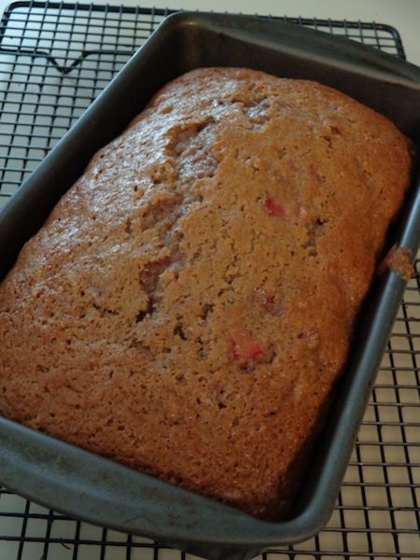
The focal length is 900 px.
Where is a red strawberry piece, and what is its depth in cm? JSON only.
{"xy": [245, 346], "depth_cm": 31.6}
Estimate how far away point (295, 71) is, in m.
0.408
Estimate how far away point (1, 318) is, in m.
0.325
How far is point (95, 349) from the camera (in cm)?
31.5
